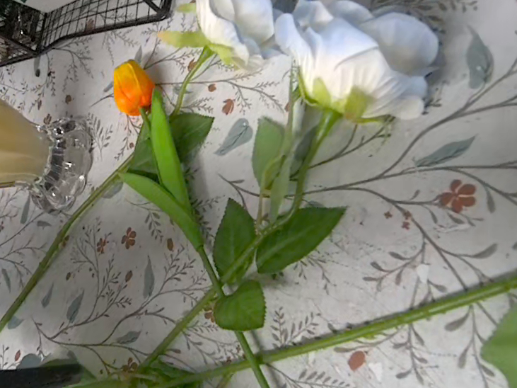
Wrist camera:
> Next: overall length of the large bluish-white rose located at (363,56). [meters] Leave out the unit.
0.078
